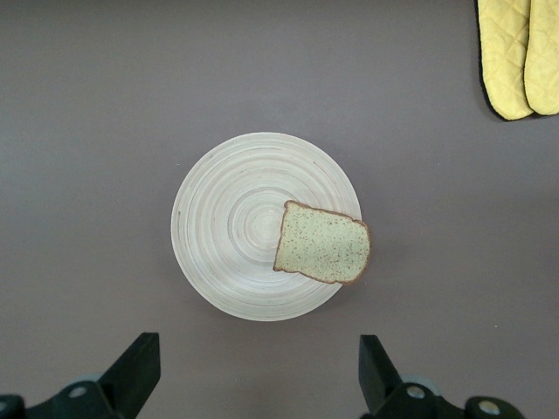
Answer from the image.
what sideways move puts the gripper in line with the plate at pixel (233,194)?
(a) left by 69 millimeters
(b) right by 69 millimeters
a
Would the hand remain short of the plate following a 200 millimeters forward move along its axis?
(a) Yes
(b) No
a
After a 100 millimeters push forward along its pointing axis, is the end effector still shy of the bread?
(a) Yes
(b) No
a
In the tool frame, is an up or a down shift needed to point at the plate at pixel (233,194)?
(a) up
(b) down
a
